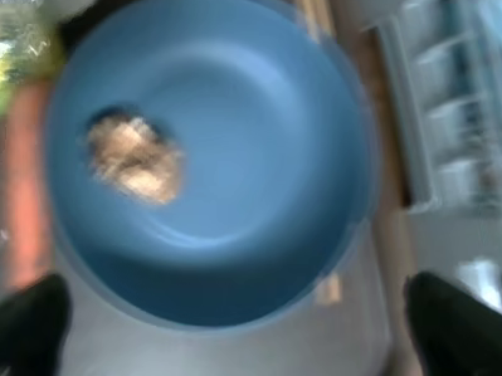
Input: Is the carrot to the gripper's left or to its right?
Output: left
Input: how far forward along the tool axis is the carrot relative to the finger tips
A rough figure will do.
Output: 12 cm
